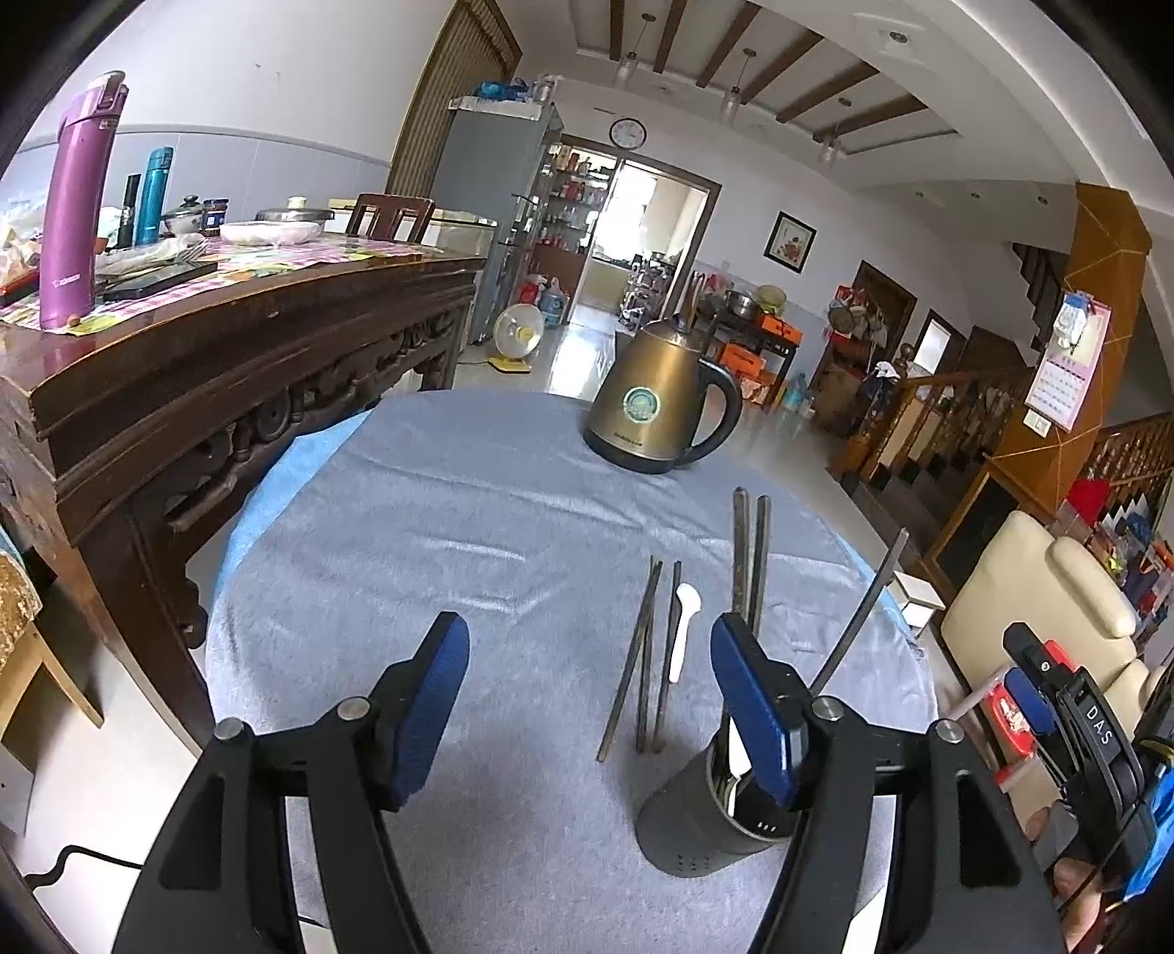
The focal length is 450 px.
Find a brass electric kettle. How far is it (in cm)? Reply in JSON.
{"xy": [646, 412], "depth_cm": 62.1}
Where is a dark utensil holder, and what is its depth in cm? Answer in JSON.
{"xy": [687, 833], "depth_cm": 18.9}
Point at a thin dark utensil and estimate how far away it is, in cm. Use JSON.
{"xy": [654, 577], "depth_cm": 46.5}
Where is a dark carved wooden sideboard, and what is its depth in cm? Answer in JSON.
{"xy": [230, 398], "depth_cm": 29.7}
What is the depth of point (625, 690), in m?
0.335
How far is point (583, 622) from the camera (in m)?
0.385
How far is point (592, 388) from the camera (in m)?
2.856
